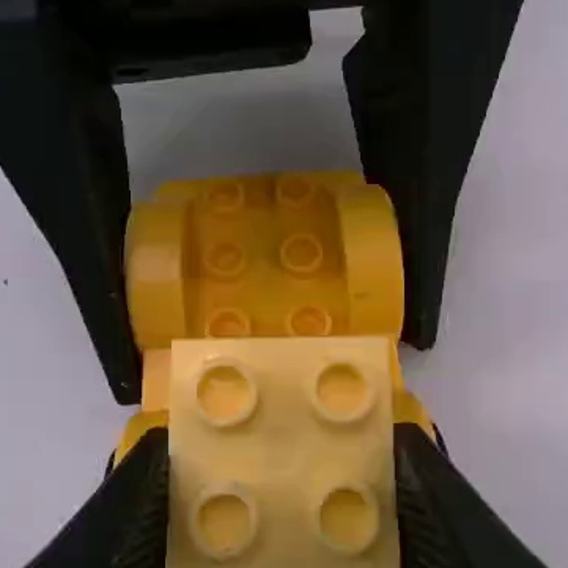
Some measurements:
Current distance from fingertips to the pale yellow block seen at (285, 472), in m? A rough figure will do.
That's about 0.01m.
